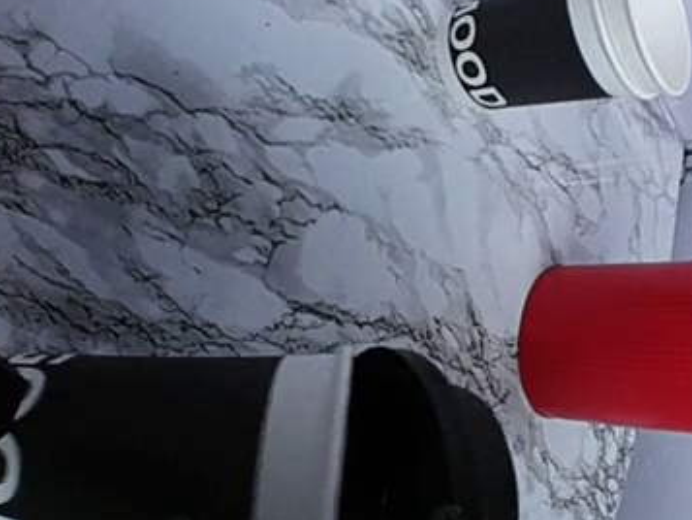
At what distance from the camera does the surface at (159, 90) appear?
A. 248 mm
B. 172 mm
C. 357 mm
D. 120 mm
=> A. 248 mm
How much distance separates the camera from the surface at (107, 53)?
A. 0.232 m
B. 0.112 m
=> A. 0.232 m
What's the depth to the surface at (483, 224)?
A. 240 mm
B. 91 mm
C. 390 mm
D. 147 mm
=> C. 390 mm
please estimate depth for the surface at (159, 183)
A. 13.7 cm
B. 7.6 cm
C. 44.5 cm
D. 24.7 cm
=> D. 24.7 cm
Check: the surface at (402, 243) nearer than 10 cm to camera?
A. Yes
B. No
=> B. No
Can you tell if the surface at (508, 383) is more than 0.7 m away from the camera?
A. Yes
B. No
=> B. No
